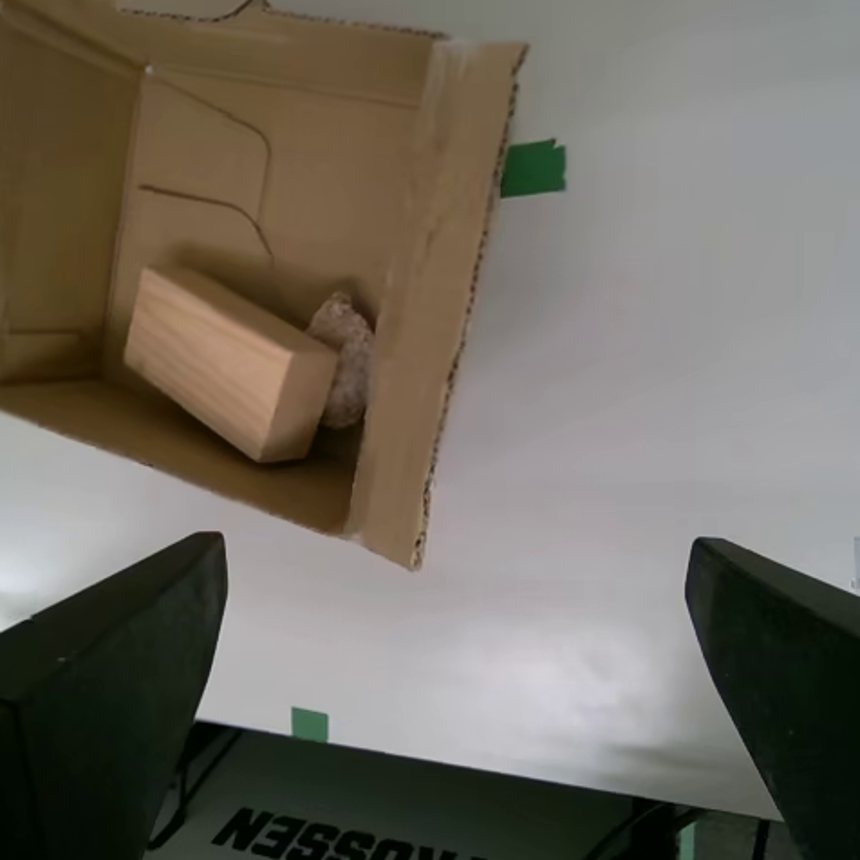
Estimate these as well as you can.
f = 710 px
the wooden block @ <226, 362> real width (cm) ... 6.6
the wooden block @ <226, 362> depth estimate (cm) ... 35.3
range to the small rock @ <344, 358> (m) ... 0.367
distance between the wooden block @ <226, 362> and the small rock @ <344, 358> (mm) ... 60
